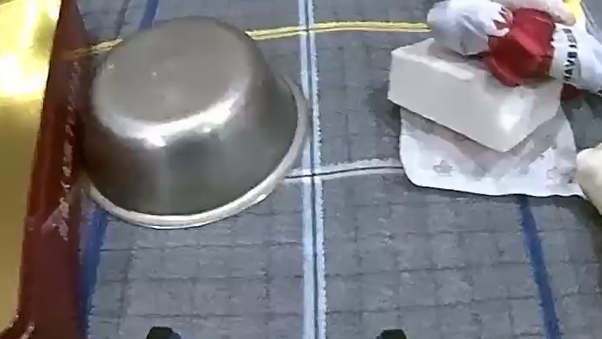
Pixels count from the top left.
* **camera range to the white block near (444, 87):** 23 cm
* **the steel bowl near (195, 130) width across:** 11 cm
